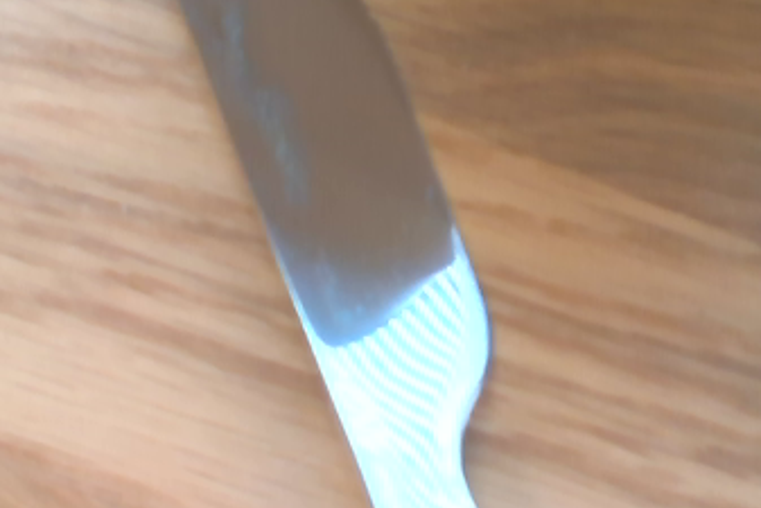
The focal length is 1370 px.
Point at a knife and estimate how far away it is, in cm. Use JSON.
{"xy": [366, 247], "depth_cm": 12.6}
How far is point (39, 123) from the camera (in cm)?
12.6
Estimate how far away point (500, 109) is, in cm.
12.5
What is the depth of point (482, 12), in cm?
12.5
